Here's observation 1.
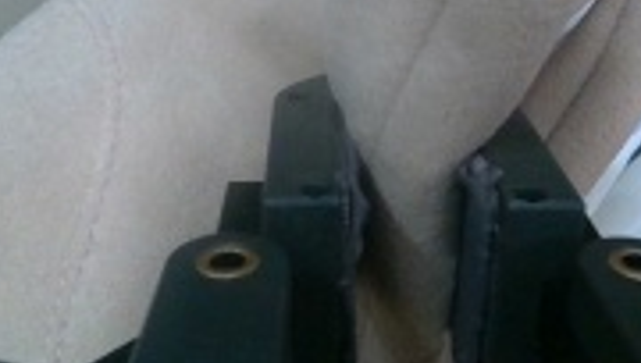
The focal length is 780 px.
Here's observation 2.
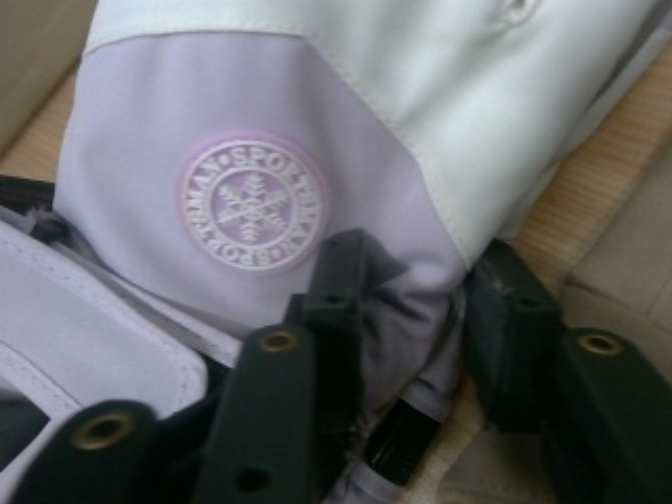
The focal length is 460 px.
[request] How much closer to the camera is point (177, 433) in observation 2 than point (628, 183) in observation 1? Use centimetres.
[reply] 7.7 cm
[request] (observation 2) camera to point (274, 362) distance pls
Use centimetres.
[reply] approx. 6.7 cm
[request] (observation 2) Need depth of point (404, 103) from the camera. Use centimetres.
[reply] approx. 9.1 cm
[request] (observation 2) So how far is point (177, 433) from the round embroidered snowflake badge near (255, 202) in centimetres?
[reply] approx. 4.7 cm
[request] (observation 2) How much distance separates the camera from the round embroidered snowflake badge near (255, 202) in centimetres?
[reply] approx. 9.4 cm
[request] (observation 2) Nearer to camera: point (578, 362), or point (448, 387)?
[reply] point (578, 362)
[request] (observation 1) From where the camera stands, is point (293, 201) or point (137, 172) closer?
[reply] point (293, 201)
